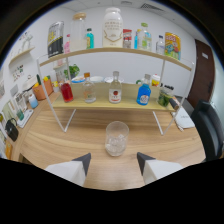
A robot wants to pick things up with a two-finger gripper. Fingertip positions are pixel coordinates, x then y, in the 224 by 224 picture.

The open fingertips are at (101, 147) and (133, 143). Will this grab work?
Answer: No

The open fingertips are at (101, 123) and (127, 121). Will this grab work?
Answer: No

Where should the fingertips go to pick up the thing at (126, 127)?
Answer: [[103, 133], [131, 136]]

